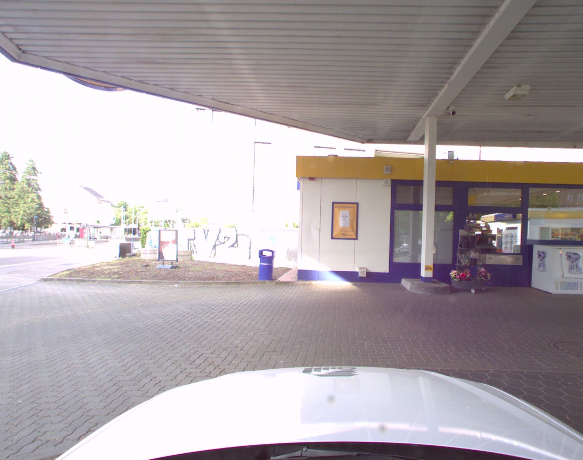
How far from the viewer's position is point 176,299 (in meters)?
8.04

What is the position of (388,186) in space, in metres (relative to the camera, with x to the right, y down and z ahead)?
(2.80, -1.22, 9.12)

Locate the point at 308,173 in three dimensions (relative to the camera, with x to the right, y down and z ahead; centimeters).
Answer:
(52, -159, 936)

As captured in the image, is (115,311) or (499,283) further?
(499,283)

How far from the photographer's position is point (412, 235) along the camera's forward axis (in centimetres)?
906

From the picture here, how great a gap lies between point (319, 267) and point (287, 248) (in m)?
5.11

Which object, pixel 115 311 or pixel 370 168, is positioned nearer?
pixel 115 311

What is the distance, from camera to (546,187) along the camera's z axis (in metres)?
8.70

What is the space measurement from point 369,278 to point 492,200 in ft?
22.1

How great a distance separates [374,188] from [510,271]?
4.47m

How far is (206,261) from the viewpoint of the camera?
18.4 m

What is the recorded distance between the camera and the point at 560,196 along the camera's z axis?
10377 mm

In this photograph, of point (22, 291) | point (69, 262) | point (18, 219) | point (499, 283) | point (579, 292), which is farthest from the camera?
point (18, 219)

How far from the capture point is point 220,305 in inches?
280

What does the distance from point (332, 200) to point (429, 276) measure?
11.0 ft

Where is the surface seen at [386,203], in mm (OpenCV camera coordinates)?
(2728, -756, 9123)

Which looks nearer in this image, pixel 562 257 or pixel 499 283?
pixel 562 257

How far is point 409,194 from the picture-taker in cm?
918

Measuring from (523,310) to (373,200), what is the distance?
459 cm

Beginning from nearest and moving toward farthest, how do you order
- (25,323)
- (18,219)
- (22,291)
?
(25,323) < (22,291) < (18,219)

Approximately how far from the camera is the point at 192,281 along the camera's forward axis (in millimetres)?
9856

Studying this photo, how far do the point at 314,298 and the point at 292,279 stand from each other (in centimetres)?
207

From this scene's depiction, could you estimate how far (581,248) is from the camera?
24.8 ft
